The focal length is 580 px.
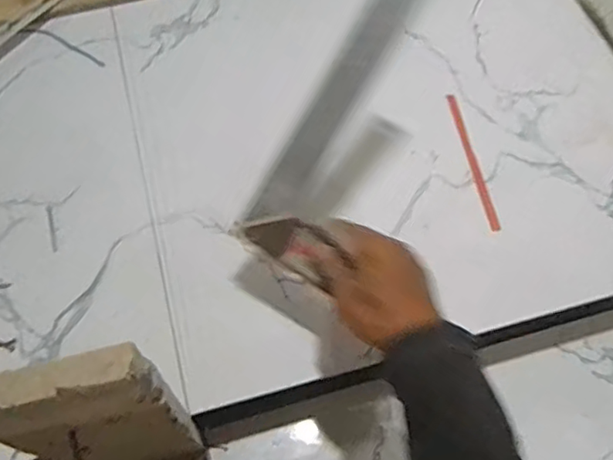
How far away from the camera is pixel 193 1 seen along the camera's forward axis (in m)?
0.750

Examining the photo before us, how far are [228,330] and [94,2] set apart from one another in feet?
1.538

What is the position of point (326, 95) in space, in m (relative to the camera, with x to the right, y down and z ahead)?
(0.017, -0.110, 0.473)

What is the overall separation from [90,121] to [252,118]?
7.12 inches

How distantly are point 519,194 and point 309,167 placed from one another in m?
0.274

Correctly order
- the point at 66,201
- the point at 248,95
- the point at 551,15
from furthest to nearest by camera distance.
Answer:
the point at 551,15 > the point at 248,95 > the point at 66,201

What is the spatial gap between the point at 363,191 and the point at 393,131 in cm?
8.2

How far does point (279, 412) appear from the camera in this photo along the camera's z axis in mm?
618

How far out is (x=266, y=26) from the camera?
2.378 feet

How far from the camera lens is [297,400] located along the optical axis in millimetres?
624

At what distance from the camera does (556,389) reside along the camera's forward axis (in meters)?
0.655

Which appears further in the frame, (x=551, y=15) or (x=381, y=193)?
(x=551, y=15)

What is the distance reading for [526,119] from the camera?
26.78 inches

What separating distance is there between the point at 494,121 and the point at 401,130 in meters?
0.117

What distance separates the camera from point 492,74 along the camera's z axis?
2.344 feet

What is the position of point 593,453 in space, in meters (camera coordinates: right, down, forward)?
(0.309, 0.241, 0.623)

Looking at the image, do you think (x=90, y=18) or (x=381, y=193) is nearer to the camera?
(x=381, y=193)

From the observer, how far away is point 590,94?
705 mm

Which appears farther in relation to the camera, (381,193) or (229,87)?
(229,87)

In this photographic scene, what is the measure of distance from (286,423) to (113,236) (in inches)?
10.44

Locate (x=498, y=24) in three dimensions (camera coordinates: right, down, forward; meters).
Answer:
(0.249, -0.267, 0.752)

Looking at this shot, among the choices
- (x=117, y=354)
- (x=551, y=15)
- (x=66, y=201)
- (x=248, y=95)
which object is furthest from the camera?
(x=551, y=15)

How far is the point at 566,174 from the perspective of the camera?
0.648 metres
